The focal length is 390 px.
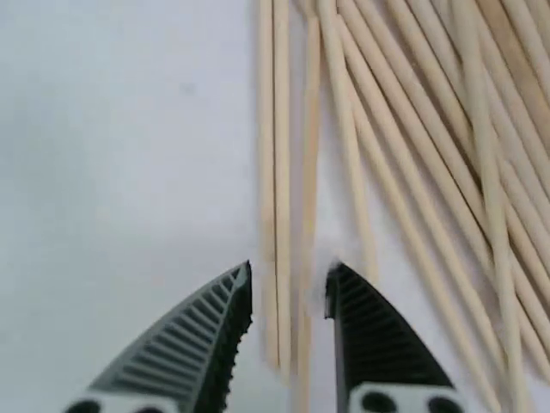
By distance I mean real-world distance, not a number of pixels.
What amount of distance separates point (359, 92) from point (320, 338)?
4.00 inches

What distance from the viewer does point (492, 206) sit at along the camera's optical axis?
0.13m

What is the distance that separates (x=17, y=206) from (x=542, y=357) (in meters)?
0.22

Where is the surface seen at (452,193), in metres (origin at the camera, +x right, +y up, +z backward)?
(0.062, 0.005, -0.137)

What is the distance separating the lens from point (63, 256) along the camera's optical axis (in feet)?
0.56

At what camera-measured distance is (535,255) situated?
0.14 meters

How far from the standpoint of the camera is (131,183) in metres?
0.15

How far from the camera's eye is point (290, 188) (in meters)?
0.15

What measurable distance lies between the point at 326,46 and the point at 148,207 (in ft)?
0.30

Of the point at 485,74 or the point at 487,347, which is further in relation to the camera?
the point at 487,347

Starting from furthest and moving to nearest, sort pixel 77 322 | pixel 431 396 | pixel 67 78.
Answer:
pixel 77 322
pixel 67 78
pixel 431 396

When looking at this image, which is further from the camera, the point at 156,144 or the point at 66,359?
the point at 66,359

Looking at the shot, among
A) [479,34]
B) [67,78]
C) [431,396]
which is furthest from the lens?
[67,78]

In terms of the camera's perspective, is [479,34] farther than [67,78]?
No

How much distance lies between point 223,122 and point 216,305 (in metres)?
0.07

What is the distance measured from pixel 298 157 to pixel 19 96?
0.366 feet

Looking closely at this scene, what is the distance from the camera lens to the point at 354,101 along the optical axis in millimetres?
133

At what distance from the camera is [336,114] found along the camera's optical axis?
138 millimetres

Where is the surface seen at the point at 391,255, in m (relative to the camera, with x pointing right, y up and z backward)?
(0.045, -0.019, -0.152)

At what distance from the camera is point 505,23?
0.12 m

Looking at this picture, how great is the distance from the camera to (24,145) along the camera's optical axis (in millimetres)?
157

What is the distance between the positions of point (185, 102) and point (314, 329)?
4.17 inches

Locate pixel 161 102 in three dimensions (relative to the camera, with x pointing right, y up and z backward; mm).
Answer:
(-42, 39, -144)
